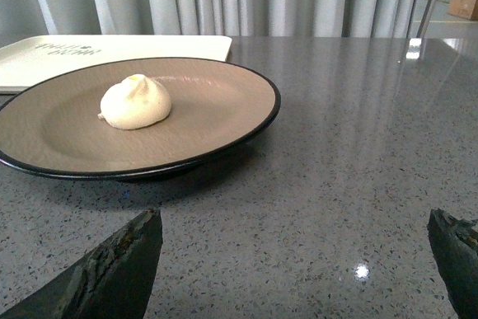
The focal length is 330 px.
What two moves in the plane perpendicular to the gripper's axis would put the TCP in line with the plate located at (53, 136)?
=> Left: 17.2 cm, then down: 5.2 cm
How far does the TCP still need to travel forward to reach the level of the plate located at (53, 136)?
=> Around 14.8 cm
